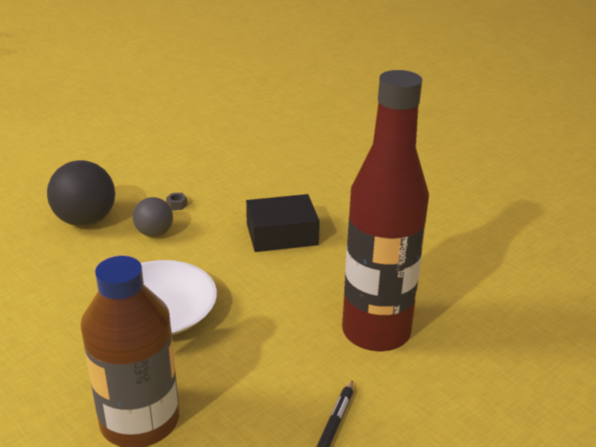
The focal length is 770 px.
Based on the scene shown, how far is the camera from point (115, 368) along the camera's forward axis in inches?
20.20

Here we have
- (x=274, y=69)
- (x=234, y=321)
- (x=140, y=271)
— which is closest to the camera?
(x=140, y=271)

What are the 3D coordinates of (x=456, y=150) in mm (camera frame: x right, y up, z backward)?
(192, 88, -940)

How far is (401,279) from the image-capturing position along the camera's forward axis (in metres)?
0.606

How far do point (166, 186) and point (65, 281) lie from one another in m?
0.184

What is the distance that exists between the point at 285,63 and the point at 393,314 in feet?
2.055

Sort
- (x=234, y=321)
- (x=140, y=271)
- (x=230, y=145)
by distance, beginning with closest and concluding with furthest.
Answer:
(x=140, y=271)
(x=234, y=321)
(x=230, y=145)

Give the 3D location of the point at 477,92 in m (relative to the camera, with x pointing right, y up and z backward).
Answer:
(0.252, 0.184, -1.085)

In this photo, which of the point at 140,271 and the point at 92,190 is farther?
the point at 92,190

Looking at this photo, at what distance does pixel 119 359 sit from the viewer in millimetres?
508

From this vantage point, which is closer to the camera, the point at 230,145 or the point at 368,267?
the point at 368,267

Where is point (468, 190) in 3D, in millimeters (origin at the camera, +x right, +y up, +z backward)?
(190, 37, -863)

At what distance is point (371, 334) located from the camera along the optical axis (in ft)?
2.086

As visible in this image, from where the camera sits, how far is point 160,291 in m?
0.699

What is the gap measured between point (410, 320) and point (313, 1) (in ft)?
2.955

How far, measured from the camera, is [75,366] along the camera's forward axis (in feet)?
2.048

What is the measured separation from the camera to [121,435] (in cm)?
55.1

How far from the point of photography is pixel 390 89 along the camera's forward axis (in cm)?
53.3

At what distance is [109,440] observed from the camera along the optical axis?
1.841 feet

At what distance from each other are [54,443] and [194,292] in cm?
18.6

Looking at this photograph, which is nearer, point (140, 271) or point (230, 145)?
point (140, 271)

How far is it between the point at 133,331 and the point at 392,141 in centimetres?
22.2

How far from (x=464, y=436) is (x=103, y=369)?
26.5 cm
